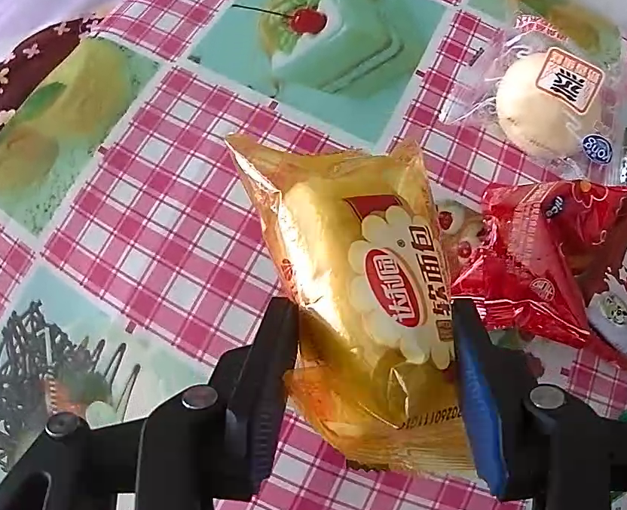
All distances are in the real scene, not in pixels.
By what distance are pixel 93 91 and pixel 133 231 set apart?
0.090 meters

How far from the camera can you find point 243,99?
0.229 metres

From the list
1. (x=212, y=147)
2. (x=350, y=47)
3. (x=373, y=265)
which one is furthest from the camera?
(x=350, y=47)

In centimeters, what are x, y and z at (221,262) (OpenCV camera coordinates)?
(-4.0, 0.4, 20.0)

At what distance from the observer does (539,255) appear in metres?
0.156

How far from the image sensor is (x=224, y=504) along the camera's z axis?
16.7 cm

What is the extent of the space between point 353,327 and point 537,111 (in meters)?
0.160

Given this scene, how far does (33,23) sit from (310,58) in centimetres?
19.4

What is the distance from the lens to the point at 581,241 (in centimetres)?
16.6

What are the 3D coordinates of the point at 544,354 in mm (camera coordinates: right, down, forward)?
(106, 50, 194)

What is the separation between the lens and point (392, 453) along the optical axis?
106 mm

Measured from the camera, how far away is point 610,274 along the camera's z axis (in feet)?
0.595

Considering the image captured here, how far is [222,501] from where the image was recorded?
167 millimetres

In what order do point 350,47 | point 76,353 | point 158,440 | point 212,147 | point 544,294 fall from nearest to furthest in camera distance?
point 158,440
point 544,294
point 76,353
point 212,147
point 350,47

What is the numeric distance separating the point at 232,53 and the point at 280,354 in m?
0.192

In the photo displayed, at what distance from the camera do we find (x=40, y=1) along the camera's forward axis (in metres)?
0.248

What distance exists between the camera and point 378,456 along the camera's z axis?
108 mm

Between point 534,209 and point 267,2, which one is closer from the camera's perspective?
point 534,209

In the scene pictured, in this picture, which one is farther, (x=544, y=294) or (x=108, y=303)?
(x=108, y=303)

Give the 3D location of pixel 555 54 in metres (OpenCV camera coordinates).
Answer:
(0.116, -0.095, 0.186)

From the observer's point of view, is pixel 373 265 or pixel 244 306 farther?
pixel 244 306
